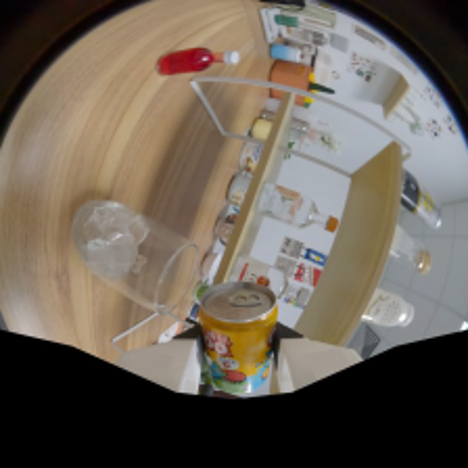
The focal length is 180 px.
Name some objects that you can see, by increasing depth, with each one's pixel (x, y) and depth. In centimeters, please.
- clear glass with ice: [141, 258], 11.1 cm
- clear glass bottle: [281, 203], 18.5 cm
- clear glass bottle: [245, 268], 20.2 cm
- clear glass bottle: [299, 128], 56.7 cm
- small glass jar: [251, 151], 58.1 cm
- small glass jar: [239, 186], 58.3 cm
- small glass jar: [226, 222], 59.0 cm
- small glass jar: [209, 264], 62.7 cm

